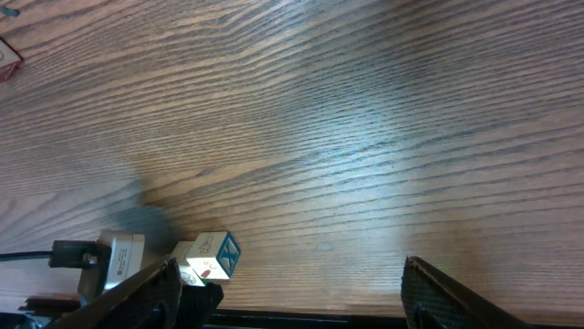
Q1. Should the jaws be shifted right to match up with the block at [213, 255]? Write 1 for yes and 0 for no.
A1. 0

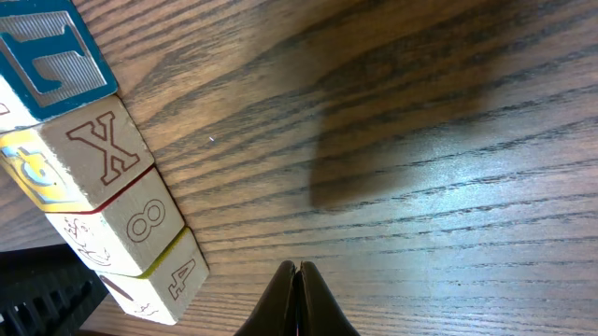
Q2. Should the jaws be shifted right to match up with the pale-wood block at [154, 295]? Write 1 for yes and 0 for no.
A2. 0

